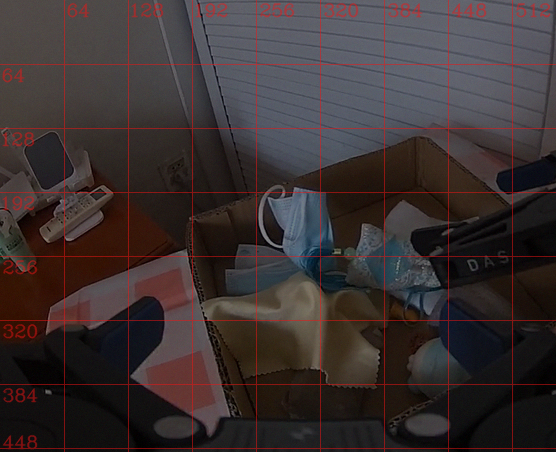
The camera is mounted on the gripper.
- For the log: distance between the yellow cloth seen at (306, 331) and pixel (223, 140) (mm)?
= 839
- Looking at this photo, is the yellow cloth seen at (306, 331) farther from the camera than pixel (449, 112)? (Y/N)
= N
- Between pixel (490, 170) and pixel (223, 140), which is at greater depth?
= pixel (223, 140)
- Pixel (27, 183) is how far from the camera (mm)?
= 690
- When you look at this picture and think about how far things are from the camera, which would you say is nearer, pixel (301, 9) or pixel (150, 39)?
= pixel (301, 9)
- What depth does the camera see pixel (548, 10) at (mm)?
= 345
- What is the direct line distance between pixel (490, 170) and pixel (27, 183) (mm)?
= 753
